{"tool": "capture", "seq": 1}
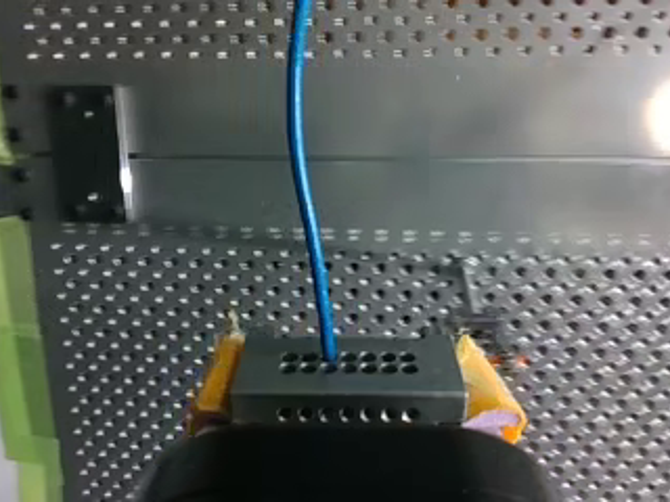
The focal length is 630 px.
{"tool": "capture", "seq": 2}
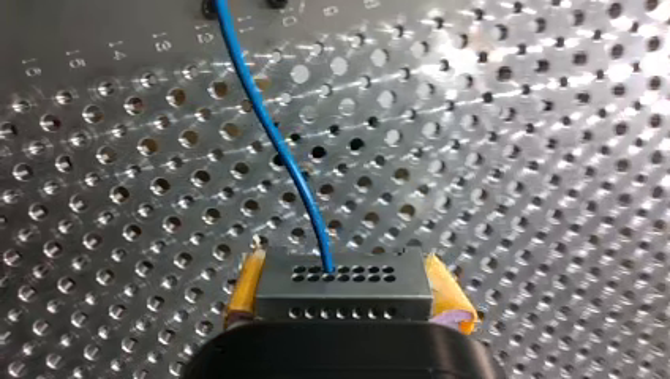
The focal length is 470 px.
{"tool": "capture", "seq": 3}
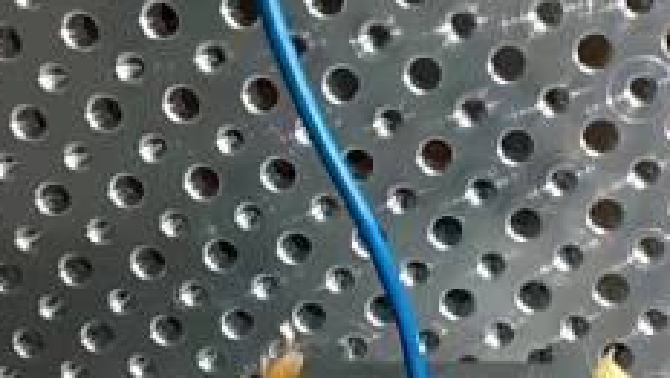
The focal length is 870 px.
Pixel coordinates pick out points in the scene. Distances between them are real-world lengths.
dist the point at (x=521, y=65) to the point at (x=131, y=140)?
Roughly 98 mm.

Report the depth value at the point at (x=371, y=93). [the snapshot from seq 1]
Approximately 431 mm.

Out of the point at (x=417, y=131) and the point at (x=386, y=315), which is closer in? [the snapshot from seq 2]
The point at (x=386, y=315) is nearer the lens.

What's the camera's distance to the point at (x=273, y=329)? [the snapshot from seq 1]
485 mm.

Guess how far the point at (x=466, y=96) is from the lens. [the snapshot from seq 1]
Roughly 424 mm from the viewpoint.

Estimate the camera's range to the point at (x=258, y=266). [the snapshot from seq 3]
It's roughly 231 mm from the lens.

